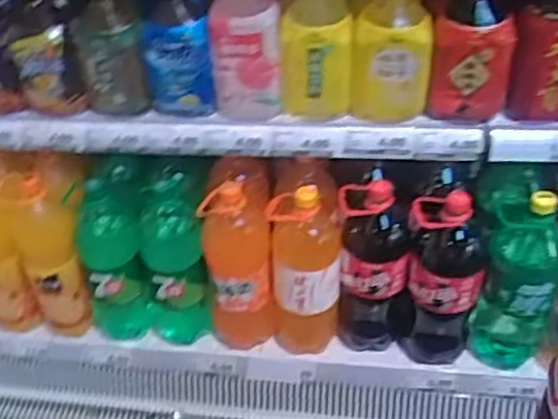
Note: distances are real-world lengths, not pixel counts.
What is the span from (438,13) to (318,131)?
216 mm

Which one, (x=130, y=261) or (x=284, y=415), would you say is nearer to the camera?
(x=130, y=261)

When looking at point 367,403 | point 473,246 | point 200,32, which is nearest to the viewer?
point 200,32

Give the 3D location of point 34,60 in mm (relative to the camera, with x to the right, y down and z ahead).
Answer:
(-332, -203, 938)

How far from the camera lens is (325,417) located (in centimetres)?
118.5

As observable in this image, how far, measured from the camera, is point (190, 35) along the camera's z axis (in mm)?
898

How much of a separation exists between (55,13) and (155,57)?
0.534 feet

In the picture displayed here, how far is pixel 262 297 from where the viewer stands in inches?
43.80

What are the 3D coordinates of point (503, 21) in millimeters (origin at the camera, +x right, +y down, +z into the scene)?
(254, -214, 830)

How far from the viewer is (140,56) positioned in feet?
3.03

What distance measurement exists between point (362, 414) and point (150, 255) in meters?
0.43

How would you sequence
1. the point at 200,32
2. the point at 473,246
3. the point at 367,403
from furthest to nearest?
1. the point at 367,403
2. the point at 473,246
3. the point at 200,32

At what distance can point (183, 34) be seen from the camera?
0.90 m

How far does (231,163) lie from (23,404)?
549 mm

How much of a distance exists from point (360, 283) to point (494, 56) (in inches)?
15.12

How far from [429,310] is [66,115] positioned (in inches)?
23.25

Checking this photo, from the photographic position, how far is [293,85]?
0.91 m

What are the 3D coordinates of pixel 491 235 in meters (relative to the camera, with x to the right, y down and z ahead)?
(0.301, 0.037, 1.050)

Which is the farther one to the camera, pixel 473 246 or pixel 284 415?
pixel 284 415

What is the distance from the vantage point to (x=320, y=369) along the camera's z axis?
1.16 meters

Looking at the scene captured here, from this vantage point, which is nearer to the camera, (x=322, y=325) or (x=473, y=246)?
(x=473, y=246)

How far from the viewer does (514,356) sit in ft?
3.74

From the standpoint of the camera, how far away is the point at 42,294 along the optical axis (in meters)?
1.13
